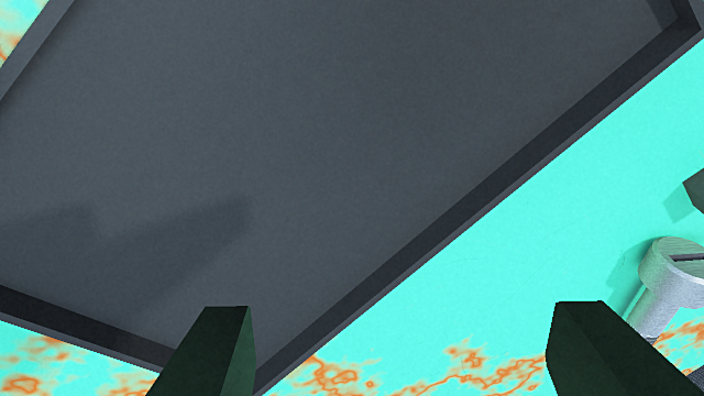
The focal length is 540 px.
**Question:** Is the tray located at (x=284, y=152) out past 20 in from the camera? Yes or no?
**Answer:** no

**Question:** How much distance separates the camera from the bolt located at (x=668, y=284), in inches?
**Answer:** The depth is 11.2 in.

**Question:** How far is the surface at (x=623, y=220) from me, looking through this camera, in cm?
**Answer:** About 28.8 cm.

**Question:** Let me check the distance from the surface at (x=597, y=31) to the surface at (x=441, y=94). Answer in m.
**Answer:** Looks like 0.065 m.

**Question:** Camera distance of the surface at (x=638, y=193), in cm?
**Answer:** Looks like 27.7 cm.

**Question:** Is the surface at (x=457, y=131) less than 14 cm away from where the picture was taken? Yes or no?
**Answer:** no

